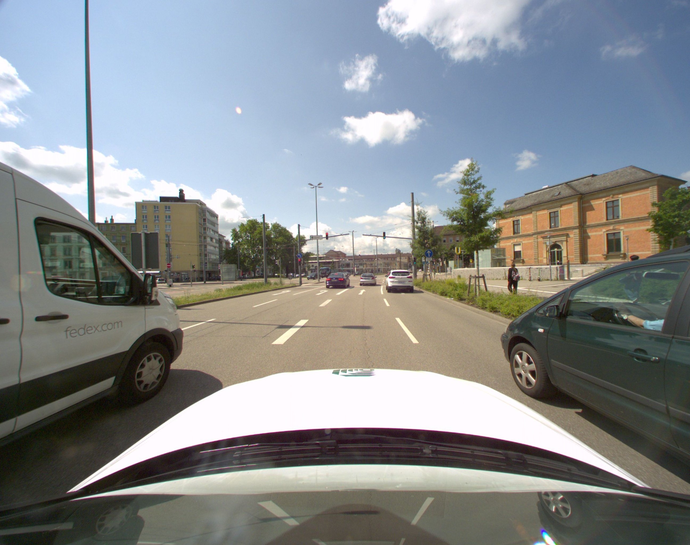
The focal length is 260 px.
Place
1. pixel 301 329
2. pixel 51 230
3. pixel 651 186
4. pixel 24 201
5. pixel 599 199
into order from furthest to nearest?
pixel 599 199 > pixel 651 186 > pixel 301 329 > pixel 51 230 > pixel 24 201

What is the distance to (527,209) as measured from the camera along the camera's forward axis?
139 ft

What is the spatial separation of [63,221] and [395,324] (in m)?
6.83

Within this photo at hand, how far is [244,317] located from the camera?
896cm

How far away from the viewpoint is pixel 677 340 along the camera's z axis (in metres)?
1.71

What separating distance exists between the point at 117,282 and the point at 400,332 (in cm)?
543

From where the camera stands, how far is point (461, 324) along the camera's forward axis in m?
7.40

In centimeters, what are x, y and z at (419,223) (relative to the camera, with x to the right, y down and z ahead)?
(617, -417, 2289)

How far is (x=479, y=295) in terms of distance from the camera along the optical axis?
11294 mm

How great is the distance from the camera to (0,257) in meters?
1.80

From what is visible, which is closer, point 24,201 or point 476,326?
point 24,201

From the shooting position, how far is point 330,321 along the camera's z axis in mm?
7892

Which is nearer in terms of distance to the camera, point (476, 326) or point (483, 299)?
point (476, 326)

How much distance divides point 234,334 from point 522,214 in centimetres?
4990

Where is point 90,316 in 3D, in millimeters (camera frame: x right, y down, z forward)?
(-2446, 420, 2438)

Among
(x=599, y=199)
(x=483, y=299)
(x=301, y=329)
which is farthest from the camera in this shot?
(x=599, y=199)

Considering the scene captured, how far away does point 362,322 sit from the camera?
7.84 metres

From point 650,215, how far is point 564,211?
95.5 ft

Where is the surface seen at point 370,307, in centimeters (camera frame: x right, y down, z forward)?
(91, 157, 1133)

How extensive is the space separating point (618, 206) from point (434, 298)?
3574 centimetres

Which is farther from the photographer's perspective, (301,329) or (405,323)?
(405,323)

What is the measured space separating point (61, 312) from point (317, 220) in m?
37.3

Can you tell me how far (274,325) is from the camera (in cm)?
737
